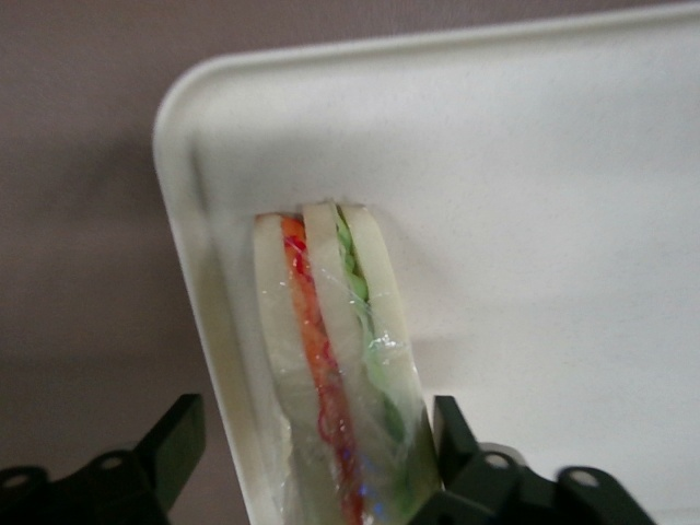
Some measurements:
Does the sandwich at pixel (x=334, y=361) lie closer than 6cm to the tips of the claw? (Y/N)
Y
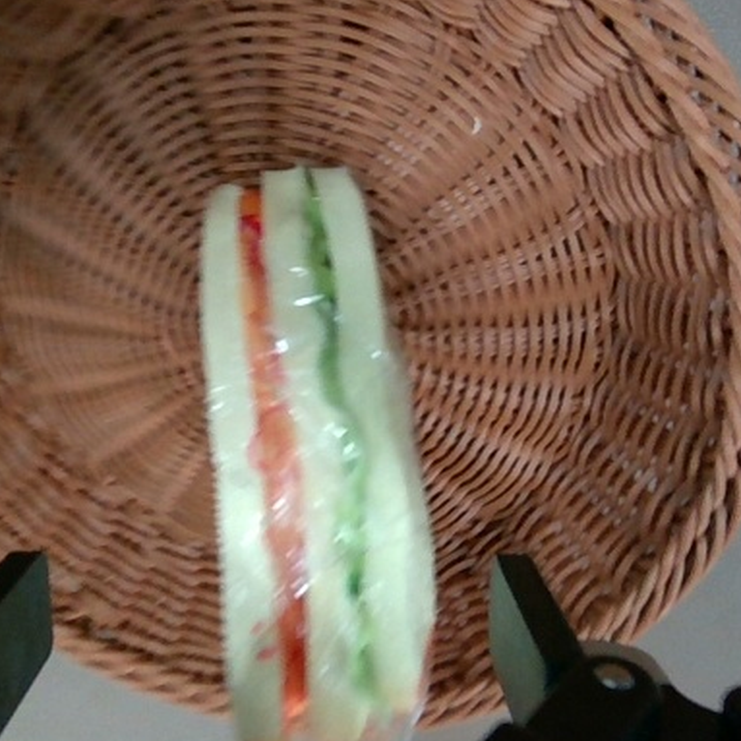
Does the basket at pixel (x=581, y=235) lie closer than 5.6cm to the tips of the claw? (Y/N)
N
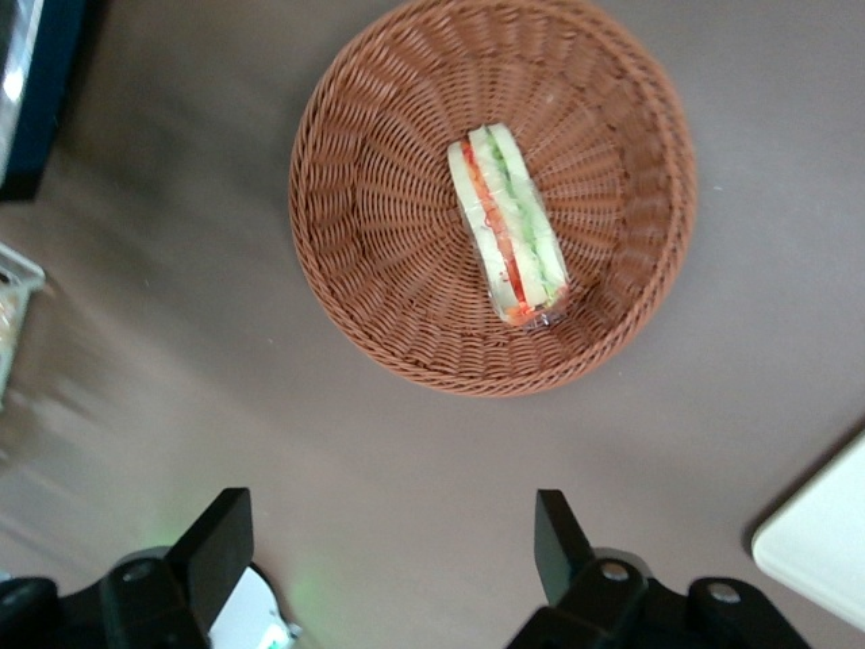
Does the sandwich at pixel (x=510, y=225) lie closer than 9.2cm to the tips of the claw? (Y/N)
N
